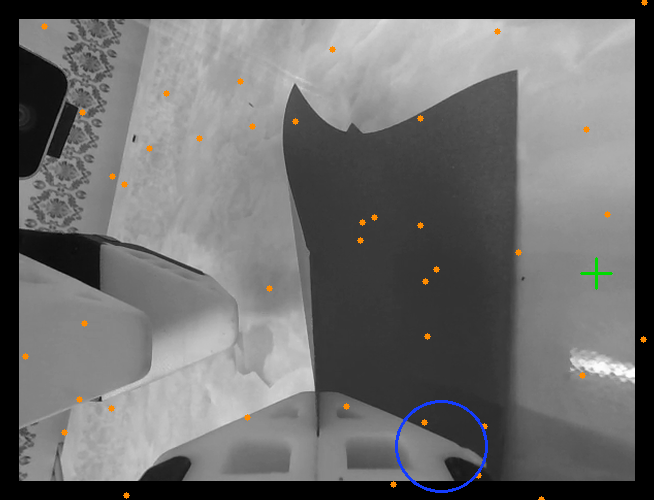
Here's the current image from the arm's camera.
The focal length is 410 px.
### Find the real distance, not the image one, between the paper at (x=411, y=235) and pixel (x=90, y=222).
roughly 61.4 cm

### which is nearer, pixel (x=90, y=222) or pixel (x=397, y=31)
That's pixel (x=397, y=31).

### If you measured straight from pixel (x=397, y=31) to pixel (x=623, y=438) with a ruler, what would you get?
Estimated: 14.6 cm.

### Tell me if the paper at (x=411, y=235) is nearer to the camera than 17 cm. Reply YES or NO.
YES

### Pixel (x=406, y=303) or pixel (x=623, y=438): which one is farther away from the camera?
I'd go with pixel (x=406, y=303).

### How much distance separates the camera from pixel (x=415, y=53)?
About 14.6 cm from the camera.

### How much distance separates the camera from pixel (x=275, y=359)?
Maybe 17.9 cm.

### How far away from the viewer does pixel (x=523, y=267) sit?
Roughly 10.1 cm.

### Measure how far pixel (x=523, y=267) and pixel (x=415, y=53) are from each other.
8.9 cm or so.

